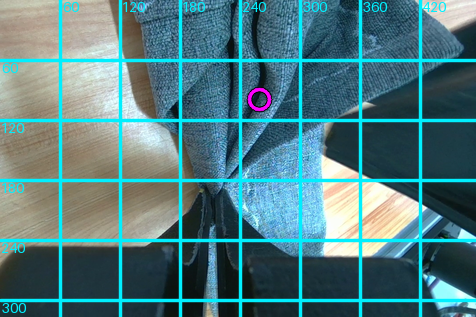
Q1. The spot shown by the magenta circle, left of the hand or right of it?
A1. right

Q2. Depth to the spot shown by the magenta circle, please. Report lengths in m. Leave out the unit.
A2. 0.127

